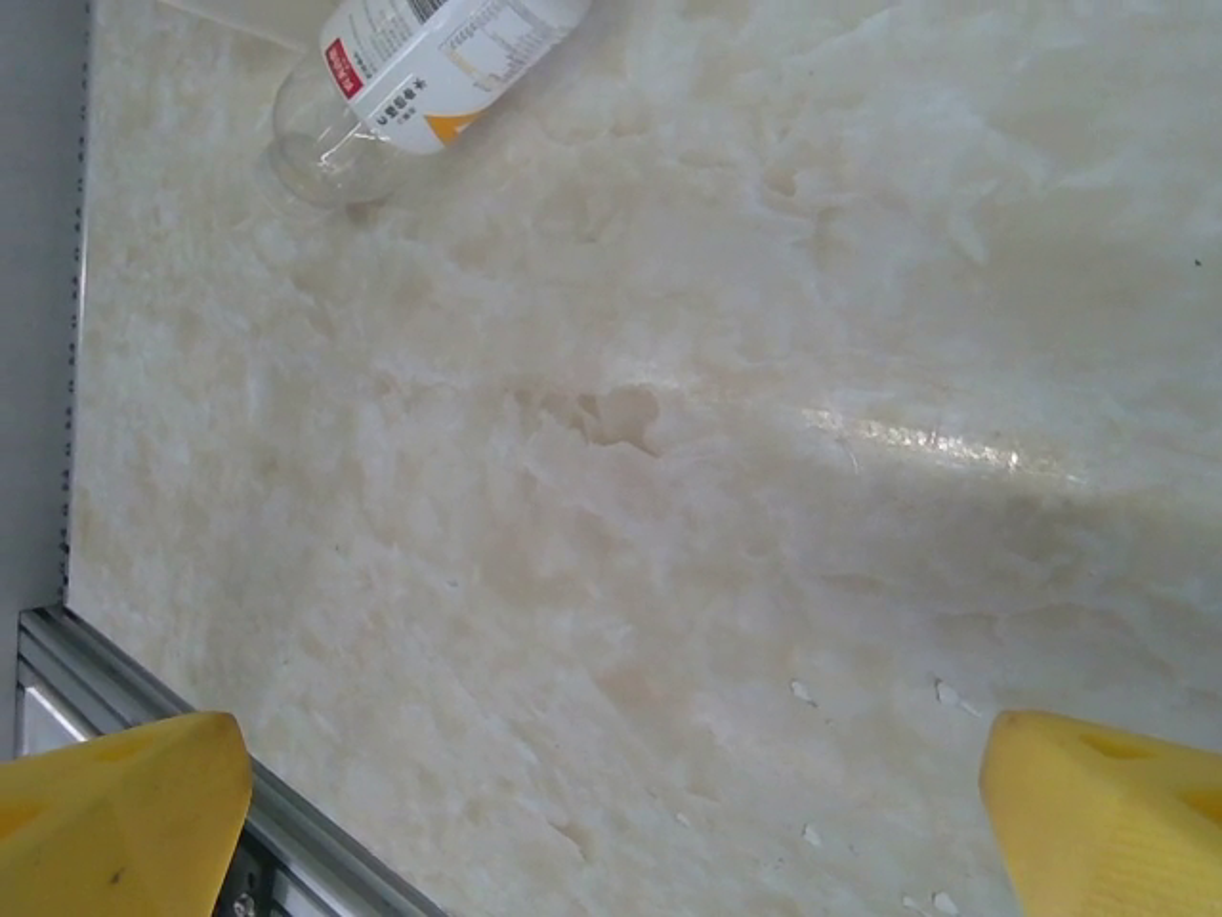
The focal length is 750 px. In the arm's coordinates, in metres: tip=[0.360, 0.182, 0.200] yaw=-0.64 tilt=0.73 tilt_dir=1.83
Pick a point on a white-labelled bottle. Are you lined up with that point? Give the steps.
White-labelled bottle: pixel (430, 58)
Where the gripper would land if lowered vertically: (936, 560)
Error right in the image ≈ -0.172 m
Error up in the image ≈ 0.190 m
Image right, in the arm's axes = (cos(yaw), sin(yaw)) = (cos(-0.64), sin(-0.64)) = (0.802, -0.597)
Image up, in the arm's axes = (-sin(yaw), cos(yaw)) = (0.597, 0.802)
Move = error right × image right + error up × image up = -0.172 × (0.802, -0.597) + 0.190 × (0.597, 0.802) = (-0.025, 0.255) m
Target = tip + move = (0.360, 0.182) + (-0.025, 0.255) = (0.335, 0.437) m
Length of the move = √((-0.025)² + 0.255²) = 0.256 m
Lined up (within 0.02 m)? 0.256 ≥ 0.02, so no
